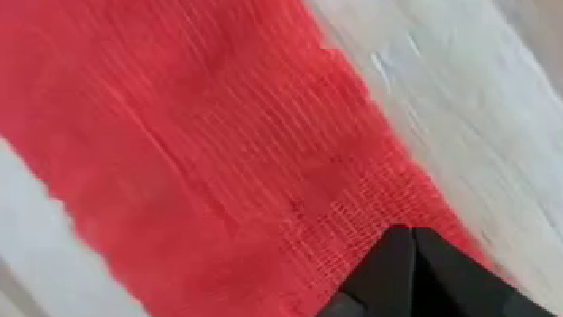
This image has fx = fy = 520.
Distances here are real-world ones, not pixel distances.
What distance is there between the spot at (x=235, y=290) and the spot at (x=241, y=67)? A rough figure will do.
About 7 cm.
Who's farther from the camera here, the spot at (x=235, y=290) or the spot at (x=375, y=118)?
The spot at (x=235, y=290).
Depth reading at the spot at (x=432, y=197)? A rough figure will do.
About 14 cm.
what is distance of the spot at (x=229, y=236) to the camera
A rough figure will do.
About 16 cm.
